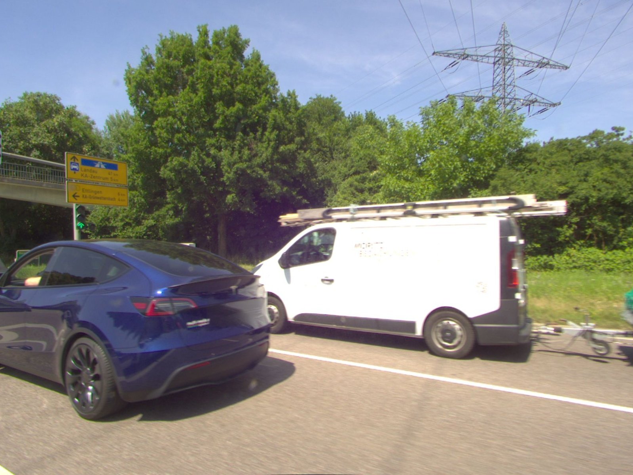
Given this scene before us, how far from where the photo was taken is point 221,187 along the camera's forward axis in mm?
22453

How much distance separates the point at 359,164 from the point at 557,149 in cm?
1122

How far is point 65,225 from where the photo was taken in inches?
1640

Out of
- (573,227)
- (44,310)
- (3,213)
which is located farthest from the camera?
(3,213)

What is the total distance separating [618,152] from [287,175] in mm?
15457

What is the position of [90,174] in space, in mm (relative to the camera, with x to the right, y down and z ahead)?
(-11145, -2980, 19068)

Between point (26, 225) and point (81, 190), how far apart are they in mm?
27132

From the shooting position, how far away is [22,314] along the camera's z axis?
4.09 m

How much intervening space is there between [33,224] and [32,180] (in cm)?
1537

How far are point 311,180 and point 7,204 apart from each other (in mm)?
26819

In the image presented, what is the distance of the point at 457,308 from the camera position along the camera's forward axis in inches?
207

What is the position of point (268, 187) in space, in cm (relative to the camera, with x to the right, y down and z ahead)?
(-272, -271, 2172)

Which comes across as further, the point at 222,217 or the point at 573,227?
the point at 222,217

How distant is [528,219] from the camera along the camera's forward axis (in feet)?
20.8

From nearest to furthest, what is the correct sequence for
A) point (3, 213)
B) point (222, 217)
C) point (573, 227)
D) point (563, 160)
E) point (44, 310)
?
1. point (44, 310)
2. point (573, 227)
3. point (563, 160)
4. point (222, 217)
5. point (3, 213)

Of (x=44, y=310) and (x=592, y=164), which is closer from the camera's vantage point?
(x=44, y=310)

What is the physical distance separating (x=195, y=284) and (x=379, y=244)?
3.22m

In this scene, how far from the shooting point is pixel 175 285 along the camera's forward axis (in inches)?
133

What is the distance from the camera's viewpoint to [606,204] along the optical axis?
14706 mm

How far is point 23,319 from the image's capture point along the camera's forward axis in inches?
160

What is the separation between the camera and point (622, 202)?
51.0 ft

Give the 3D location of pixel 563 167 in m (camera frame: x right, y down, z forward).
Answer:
(10.10, -2.75, 16.08)

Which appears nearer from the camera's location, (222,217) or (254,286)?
(254,286)
